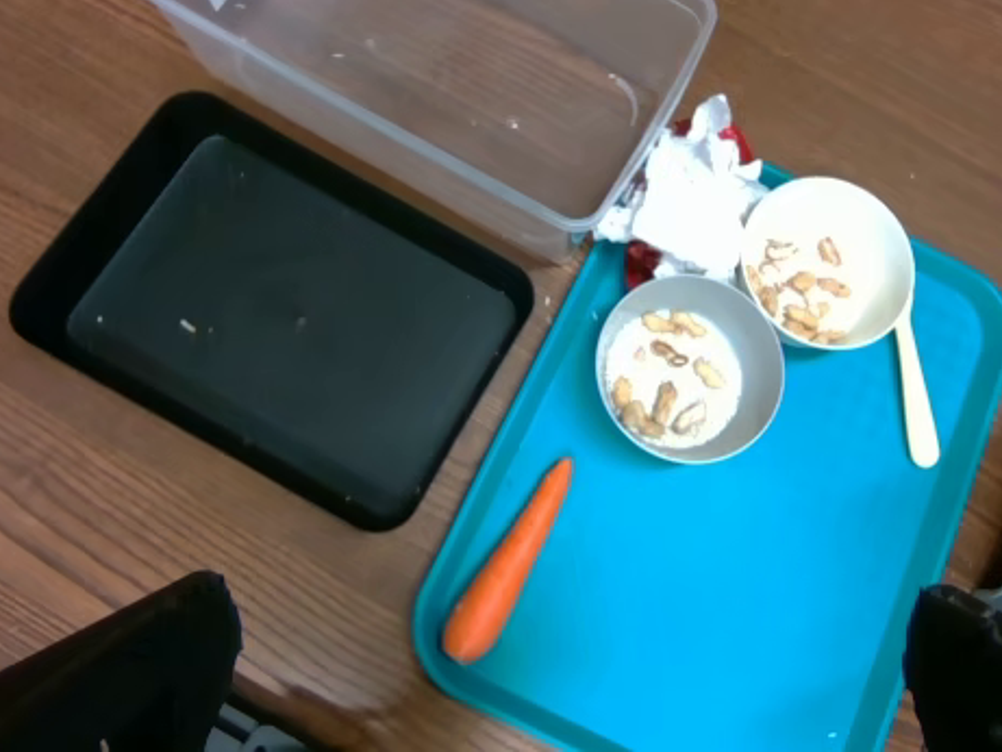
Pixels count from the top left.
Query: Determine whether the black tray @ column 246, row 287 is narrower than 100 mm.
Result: no
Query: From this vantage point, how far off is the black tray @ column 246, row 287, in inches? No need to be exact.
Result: 18 in
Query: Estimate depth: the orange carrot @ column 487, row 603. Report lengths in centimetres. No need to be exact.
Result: 42 cm
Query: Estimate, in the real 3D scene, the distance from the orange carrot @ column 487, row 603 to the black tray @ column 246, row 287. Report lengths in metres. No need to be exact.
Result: 0.26 m
